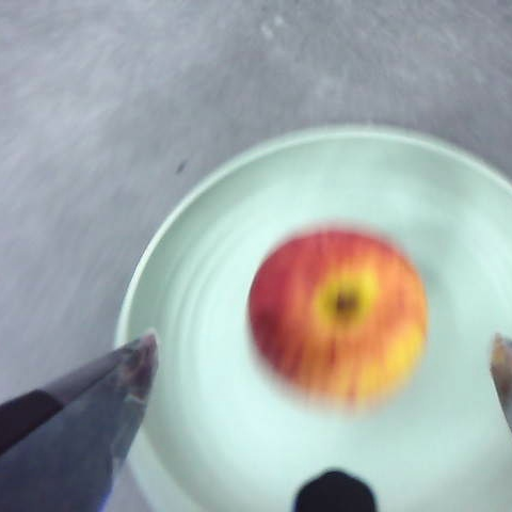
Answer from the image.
Operator: Determine the displacement, expressed in the gripper frame, that brings the fingertips to the green plate at column 227, row 442. In centimetres, please. Just the number. Use signs: + is left and up and forward.
Robot: 4.4, -8.3, 5.5
Operator: Compute the distance between the fingertips and the apple at column 338, row 309. In centimetres, please. Just the number.
Robot: 2.9
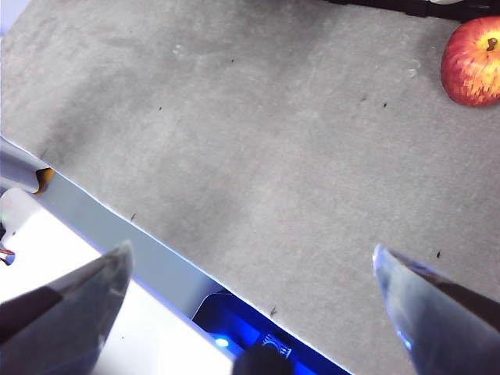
Operator: Determine the displacement, expressed in the gripper frame, that brings the fingertips to the apple at column 471, row 56. In centimetres, please. Just the number. Positive means left and up and forward.
Robot: -18.6, 6.7, 20.9
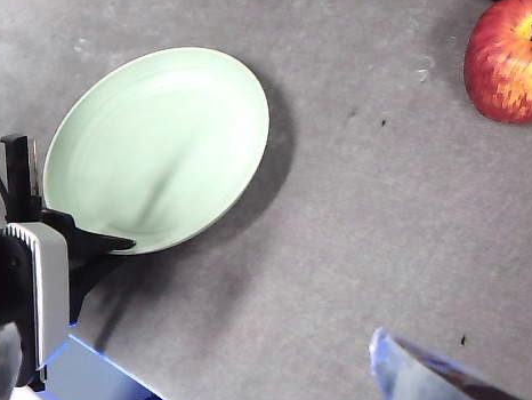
Operator: Determine the displacement, expressed in the gripper frame, that brings the fingertips to the apple at column 512, row 48. In centimetres, please. Just the number. Positive means left and up and forward.
Robot: -18.4, 7.0, 20.8
